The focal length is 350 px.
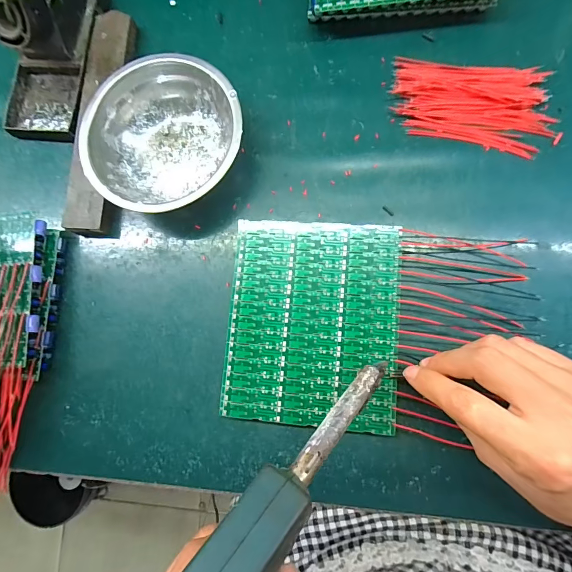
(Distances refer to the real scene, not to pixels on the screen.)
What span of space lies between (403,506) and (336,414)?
11.4 centimetres

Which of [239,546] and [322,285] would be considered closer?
[239,546]

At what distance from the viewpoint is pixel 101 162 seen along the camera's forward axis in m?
0.282

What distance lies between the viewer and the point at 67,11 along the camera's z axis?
0.302m

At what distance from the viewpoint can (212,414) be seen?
0.273 metres

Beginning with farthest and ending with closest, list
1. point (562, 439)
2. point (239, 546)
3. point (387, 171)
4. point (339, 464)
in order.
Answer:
point (387, 171)
point (339, 464)
point (562, 439)
point (239, 546)

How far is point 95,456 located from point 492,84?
429mm

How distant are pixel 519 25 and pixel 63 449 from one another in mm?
507

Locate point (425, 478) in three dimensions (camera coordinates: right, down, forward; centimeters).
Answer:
(9.9, 13.7, 24.7)

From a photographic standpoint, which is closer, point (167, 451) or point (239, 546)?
point (239, 546)

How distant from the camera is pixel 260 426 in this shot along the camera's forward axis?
268 mm

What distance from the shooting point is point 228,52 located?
1.029 ft

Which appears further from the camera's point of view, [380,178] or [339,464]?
[380,178]

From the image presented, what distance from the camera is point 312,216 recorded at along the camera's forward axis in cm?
28.4

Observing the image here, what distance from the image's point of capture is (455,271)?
0.267 m

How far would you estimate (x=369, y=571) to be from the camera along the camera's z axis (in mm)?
274

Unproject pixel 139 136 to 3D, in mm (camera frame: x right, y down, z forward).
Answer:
(-130, -132, 309)

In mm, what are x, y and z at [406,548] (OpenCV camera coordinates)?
(96, 209, 277)

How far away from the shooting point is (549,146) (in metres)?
0.269

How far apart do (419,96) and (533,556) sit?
0.377 meters

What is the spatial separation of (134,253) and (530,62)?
0.360 m

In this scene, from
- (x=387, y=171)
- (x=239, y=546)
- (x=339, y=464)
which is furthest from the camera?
(x=387, y=171)

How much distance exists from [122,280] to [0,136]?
0.193 metres
